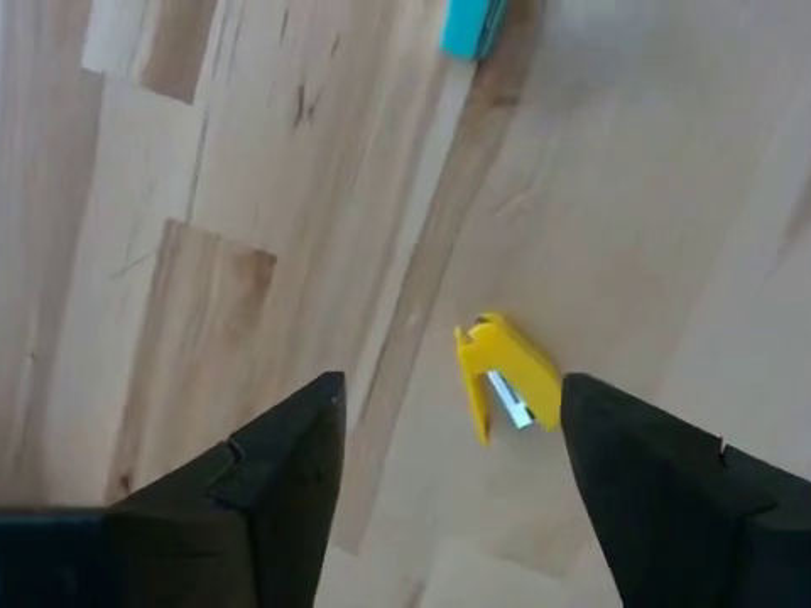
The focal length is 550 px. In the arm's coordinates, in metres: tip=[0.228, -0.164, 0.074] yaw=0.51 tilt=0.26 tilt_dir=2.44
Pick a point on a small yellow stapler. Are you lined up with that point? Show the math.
Small yellow stapler: at (506, 380)
Where the gripper would land: (454, 346)
Offset right in the picture ~ 0.016 m
Offset up in the picture ~ -0.012 m
Picture right, in the arm's axes = (cos(yaw), sin(yaw)) = (cos(0.51), sin(0.51)) = (0.873, 0.488)
Picture up, in the arm's axes = (-sin(yaw), cos(yaw)) = (-0.488, 0.873)
Move = offset right * picture right + offset up * picture up = 0.016 * (0.873, 0.488) + (-0.012) * (-0.488, 0.873) = (0.020, -0.003) m
Target = tip + move = (0.228, -0.164) + (0.020, -0.003) = (0.248, -0.167) m
Distance to move = sqrt(0.020**2 + (-0.003)**2) = 0.02022 m
Lined up (within 0.02 m)? 0.02022 >= 0.02, so no
